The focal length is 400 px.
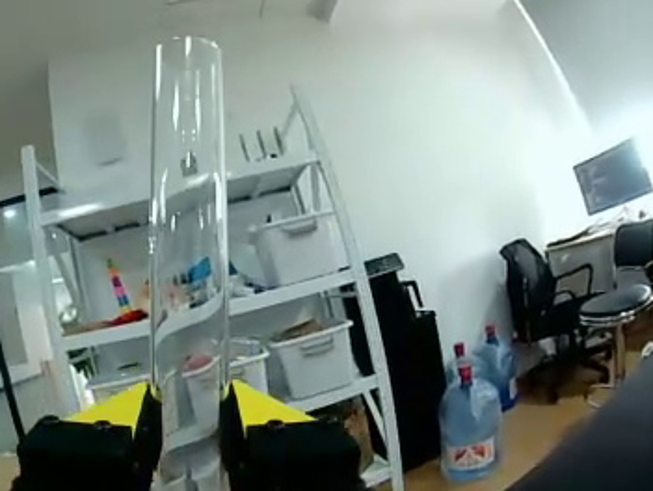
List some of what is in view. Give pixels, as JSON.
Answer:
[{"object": "test tube", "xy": [185, 183]}]

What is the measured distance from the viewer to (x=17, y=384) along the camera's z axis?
2427mm

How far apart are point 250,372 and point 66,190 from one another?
128.7 centimetres

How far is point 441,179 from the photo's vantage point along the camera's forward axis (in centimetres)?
219.2

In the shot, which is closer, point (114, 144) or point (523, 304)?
point (114, 144)

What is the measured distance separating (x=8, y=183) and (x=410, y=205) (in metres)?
3.174

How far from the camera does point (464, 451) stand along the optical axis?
54.41 inches

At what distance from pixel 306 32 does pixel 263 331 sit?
5.688 ft

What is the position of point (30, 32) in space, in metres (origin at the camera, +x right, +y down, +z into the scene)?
(-1.468, -1.185, 1.422)

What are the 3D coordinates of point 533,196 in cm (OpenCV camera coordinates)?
(142.6, -31.0, 237.8)

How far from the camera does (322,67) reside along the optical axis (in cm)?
212.5

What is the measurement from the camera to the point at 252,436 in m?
0.076

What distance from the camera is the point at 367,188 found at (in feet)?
6.779

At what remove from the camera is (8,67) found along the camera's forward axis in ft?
5.127

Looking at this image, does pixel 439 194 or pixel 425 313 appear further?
pixel 439 194

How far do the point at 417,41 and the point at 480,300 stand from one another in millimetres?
1631

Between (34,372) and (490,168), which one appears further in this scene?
(34,372)

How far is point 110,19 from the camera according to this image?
5.326 feet
